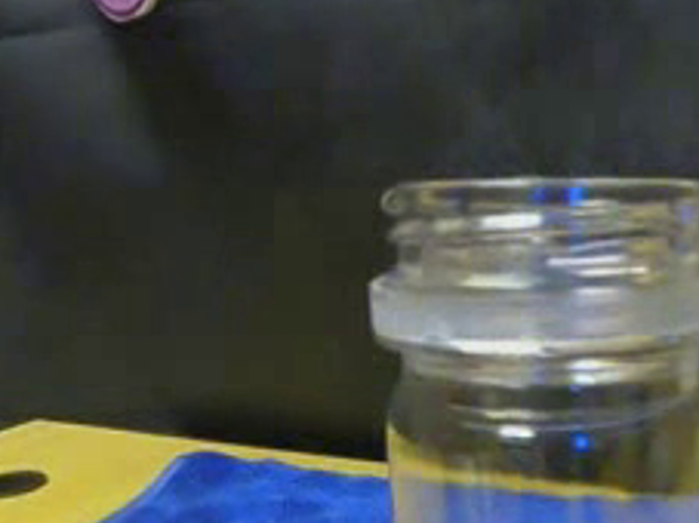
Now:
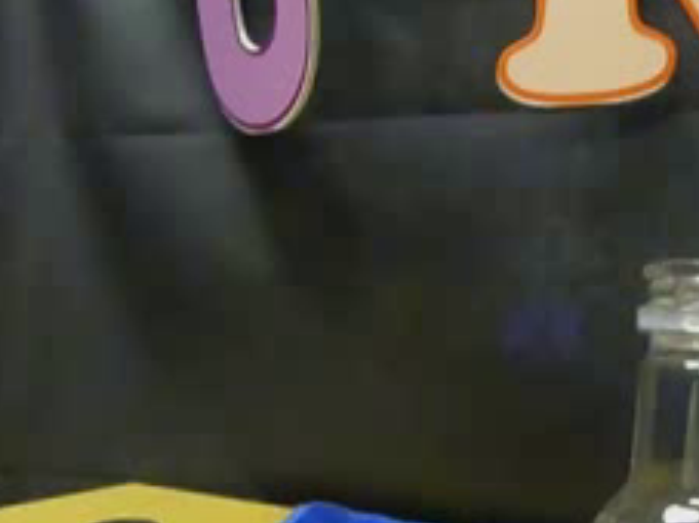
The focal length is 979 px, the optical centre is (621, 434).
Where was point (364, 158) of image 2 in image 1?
[242, 37]
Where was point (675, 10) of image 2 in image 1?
out of view
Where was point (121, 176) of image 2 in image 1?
out of view
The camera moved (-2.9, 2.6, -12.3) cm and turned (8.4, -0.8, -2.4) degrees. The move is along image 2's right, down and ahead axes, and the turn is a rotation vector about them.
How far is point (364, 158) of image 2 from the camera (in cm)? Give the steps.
Match in image 1: (242, 37)
Lens distortion: too large to triangulate
Estimated depth ~ 73.0 cm
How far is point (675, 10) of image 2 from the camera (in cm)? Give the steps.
Match in image 1: out of view, so can't triangulate
Estimated depth ~ 62.0 cm
